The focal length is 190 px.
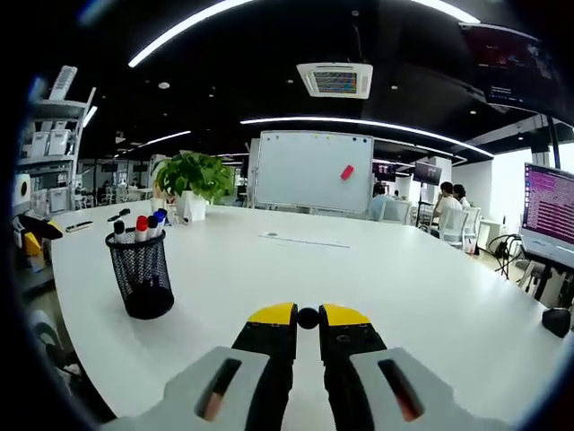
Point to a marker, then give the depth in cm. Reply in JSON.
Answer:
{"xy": [308, 317], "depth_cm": 10.4}

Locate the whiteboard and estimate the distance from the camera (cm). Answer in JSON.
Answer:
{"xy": [312, 171], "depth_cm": 138.2}

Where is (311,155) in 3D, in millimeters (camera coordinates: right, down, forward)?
(81, -477, 1366)

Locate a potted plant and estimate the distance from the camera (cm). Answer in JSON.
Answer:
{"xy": [190, 182], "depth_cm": 62.3}

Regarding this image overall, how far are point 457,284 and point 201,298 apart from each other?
480 millimetres

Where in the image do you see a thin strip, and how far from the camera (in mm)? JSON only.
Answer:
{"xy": [300, 241], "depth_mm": 574}

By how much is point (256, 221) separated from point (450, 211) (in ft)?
8.585

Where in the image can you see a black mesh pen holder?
(140, 275)

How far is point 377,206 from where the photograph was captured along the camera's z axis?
95.99 inches

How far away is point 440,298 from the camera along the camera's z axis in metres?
0.241

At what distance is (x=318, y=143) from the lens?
52.77 inches

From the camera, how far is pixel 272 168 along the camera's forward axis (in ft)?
4.739

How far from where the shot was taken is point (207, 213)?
0.937 m

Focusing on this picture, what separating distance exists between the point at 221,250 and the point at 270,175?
3.635 ft

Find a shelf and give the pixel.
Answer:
[54,135]

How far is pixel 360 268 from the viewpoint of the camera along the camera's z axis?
390 mm

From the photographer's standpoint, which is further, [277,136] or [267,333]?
[277,136]

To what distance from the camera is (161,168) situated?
24.32 inches

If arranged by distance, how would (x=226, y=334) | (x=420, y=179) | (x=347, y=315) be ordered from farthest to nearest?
(x=420, y=179)
(x=226, y=334)
(x=347, y=315)

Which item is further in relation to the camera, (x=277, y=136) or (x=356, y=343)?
(x=277, y=136)

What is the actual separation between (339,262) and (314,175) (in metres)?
1.057

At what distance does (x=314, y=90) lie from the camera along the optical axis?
238.9 centimetres

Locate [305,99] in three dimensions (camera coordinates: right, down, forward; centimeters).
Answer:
(8.4, -224.9, 303.2)
